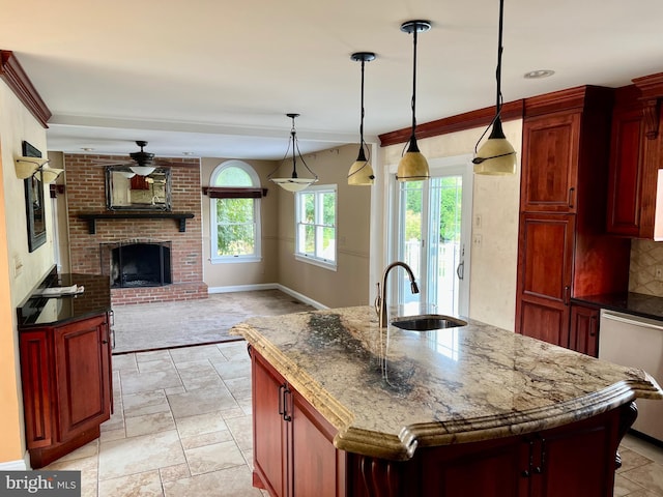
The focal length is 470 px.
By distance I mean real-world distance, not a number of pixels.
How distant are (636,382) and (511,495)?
2.10 feet

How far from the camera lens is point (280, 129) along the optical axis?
5.16m

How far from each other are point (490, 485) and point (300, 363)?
812 millimetres

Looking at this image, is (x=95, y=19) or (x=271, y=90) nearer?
(x=95, y=19)

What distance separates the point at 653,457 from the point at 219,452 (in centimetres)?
278

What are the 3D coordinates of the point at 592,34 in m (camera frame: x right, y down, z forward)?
(1.27, -1.04, 2.29)

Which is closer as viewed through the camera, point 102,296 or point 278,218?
point 102,296

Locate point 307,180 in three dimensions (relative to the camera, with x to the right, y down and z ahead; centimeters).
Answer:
(-22, -61, 425)

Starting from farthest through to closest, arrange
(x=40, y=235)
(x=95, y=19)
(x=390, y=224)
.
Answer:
(x=390, y=224), (x=40, y=235), (x=95, y=19)

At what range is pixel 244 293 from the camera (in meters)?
8.74

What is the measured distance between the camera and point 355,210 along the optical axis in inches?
244

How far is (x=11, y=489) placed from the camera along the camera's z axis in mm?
2598

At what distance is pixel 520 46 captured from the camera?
2.46 m

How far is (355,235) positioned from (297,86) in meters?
3.10

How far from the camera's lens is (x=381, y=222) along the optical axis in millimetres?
5730

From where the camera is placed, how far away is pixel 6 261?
2.59 meters

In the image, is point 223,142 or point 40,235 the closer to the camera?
point 40,235

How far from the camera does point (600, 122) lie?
3.42 meters

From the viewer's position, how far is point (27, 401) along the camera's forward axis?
2.79 meters

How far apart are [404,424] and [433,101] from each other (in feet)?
9.97

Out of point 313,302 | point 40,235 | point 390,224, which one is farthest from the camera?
point 313,302

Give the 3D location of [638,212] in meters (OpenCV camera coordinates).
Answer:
(2.12, -0.25, 3.25)

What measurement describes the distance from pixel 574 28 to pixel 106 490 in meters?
3.44
